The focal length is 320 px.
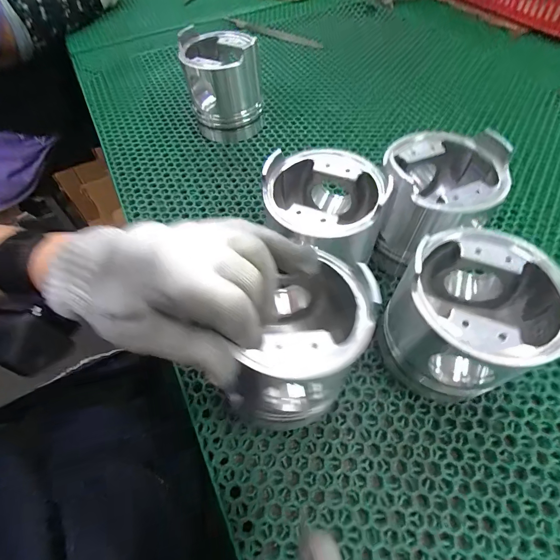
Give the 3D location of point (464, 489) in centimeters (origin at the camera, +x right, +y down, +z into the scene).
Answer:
(13.1, 14.8, 22.6)

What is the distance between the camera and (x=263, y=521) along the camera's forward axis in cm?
22.1

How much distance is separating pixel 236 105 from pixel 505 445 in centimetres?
44.9

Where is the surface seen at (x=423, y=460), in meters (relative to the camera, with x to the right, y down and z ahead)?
(0.107, 0.134, 0.236)

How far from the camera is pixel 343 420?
0.833 ft

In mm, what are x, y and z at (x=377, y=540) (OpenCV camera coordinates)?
(65, 173, 212)

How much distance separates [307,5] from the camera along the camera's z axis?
0.685 meters

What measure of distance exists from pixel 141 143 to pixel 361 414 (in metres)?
0.460

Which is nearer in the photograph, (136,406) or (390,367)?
(390,367)

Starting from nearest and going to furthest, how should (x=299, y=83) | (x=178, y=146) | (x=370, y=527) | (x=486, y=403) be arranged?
(x=370, y=527)
(x=486, y=403)
(x=178, y=146)
(x=299, y=83)

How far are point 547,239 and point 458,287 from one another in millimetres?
183

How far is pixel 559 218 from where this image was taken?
353mm

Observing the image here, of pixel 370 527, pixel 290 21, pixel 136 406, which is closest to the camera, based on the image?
pixel 370 527

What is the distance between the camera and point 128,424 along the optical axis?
1.236ft

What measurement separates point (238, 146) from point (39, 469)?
0.414 metres

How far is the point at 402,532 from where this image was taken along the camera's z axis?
21.4cm

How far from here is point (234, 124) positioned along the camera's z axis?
0.429 meters

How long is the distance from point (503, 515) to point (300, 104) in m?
0.531

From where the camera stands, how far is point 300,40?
60.2cm

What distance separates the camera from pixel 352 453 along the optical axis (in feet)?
0.790

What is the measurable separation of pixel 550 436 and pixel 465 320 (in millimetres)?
139

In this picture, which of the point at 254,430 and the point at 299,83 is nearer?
the point at 254,430

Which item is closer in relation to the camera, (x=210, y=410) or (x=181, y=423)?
(x=210, y=410)
